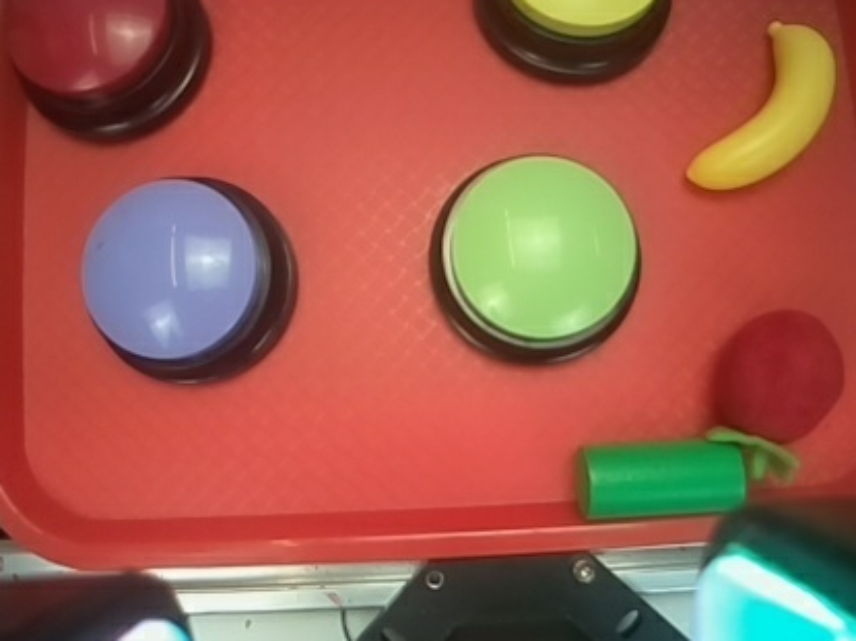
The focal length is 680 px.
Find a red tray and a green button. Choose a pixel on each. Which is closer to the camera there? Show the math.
Red tray: at (368, 483), depth ≈ 28.7 cm
Green button: at (541, 248), depth ≈ 25.6 cm
Compare the depths: 25.6 < 28.7
Closer: green button
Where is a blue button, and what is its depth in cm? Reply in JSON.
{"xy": [178, 273], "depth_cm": 25.6}
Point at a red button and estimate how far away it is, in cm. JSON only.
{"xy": [93, 17], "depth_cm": 26.7}
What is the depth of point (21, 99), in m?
0.30
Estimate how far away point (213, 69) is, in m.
0.30
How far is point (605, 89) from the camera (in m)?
0.30
